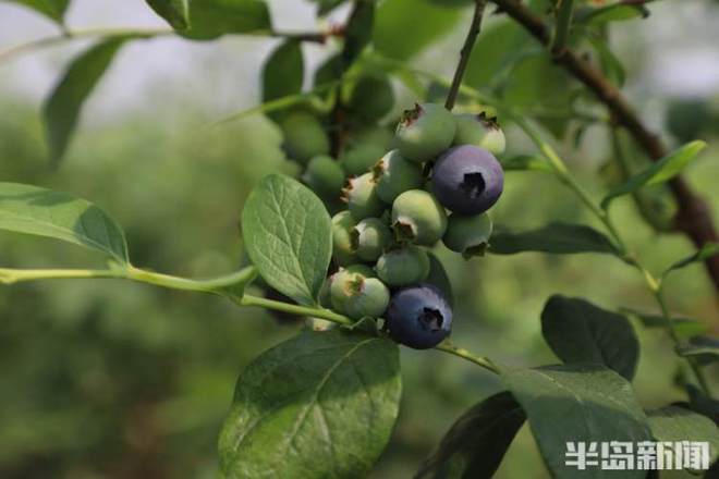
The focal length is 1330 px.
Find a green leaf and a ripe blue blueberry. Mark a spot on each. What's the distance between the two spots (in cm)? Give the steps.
Green leaf: pixel (288, 236), depth ≈ 30.0 cm
Ripe blue blueberry: pixel (467, 180), depth ≈ 28.6 cm
Offset in the image plane ≈ 4.1 cm
Depth offset = 30.0 − 28.6 = 1.4 cm
Straight-line distance = √(offset in the image plane² + depth offset²) = √(4.1² + 1.4²) = 4.3 cm
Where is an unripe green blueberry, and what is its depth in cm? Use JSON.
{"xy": [425, 132], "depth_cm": 29.0}
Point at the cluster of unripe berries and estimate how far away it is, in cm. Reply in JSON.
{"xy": [410, 219], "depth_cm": 28.7}
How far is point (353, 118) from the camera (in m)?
0.382
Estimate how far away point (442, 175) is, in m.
0.289
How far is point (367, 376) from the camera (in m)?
0.274
